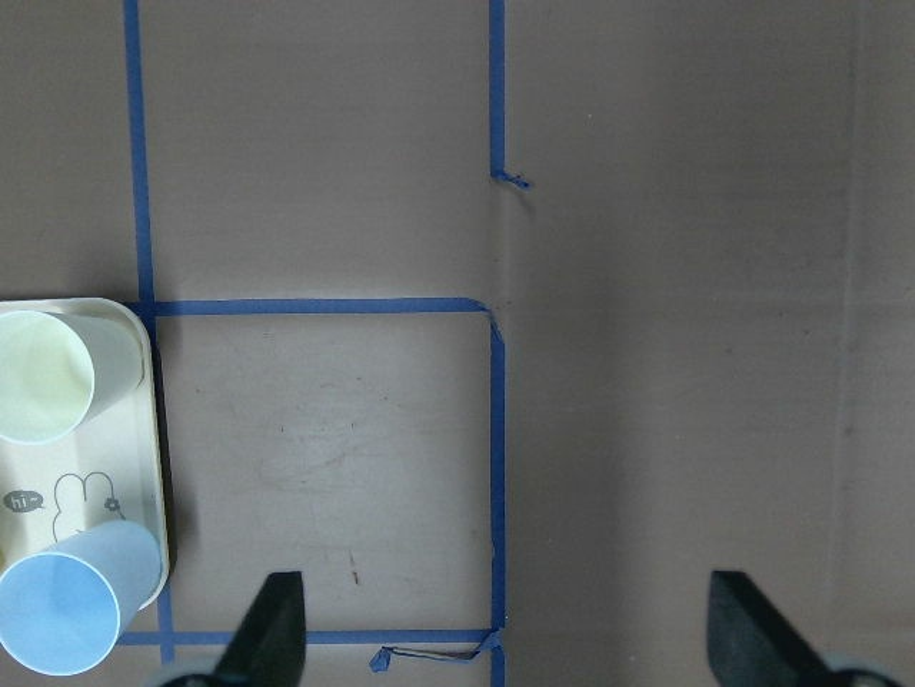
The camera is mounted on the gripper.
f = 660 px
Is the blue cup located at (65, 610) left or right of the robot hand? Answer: Left
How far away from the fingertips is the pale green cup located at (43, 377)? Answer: 42.5 cm
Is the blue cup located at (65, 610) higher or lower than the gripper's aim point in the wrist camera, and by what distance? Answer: Down 14.9 cm
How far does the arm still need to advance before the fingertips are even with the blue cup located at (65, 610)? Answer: 26.2 cm
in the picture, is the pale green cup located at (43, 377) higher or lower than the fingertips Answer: Higher
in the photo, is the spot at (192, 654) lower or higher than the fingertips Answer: Lower
